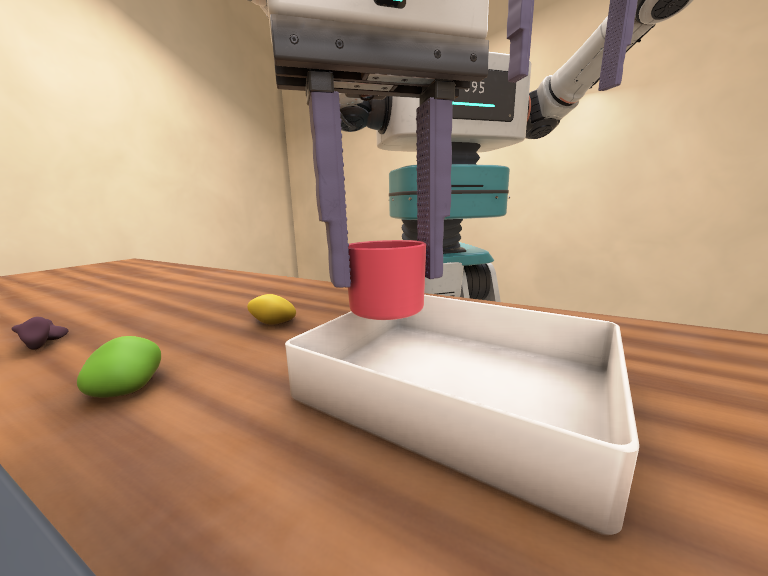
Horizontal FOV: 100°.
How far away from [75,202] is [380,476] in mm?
2082

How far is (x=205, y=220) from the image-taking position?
210.8 cm

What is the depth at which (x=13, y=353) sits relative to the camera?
1.056 feet

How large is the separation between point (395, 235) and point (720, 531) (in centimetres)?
224.3

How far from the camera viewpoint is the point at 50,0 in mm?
1401

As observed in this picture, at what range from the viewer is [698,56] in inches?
55.54

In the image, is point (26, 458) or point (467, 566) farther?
point (26, 458)

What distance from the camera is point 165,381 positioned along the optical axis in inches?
10.39

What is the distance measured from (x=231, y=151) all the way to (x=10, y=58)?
101.9 centimetres

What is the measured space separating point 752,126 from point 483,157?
44.54 inches

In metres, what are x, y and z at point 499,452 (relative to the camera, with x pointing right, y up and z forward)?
(0.054, -0.077, 0.151)

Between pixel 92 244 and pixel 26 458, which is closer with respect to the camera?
pixel 26 458

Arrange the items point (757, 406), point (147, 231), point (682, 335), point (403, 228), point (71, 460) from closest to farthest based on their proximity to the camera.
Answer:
point (71, 460)
point (757, 406)
point (682, 335)
point (403, 228)
point (147, 231)

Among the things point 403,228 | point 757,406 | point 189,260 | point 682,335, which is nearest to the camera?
point 757,406

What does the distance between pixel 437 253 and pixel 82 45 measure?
2.23 metres

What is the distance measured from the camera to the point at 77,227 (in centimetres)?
155.7

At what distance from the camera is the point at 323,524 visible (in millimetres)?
143

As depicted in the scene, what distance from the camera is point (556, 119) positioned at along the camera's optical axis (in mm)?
779

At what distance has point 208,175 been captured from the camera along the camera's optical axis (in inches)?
82.45

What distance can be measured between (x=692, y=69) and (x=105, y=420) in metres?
2.24

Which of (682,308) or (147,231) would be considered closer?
(682,308)

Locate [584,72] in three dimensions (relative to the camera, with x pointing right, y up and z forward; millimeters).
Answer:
(408, 439, 654)

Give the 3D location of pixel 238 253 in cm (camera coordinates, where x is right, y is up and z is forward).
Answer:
(-106.4, 25.2, 234.9)
